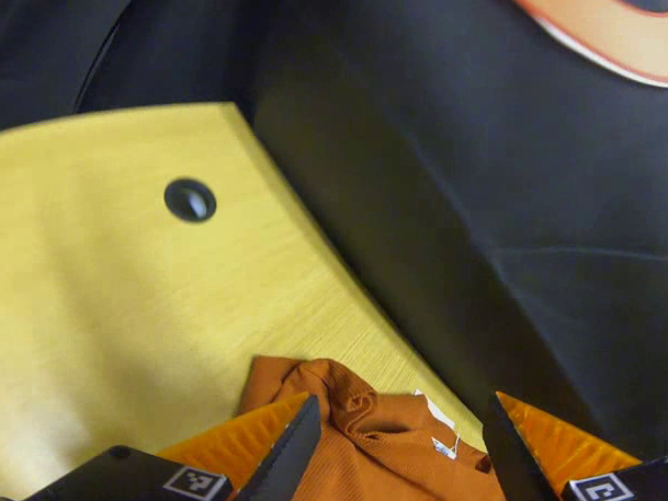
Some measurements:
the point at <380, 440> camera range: 31cm
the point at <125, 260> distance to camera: 30cm
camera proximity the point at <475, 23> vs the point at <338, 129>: the point at <475, 23>
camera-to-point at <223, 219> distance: 41cm
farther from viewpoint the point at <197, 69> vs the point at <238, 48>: the point at <197, 69>
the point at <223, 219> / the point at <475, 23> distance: 35cm
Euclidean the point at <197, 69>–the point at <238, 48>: 10cm
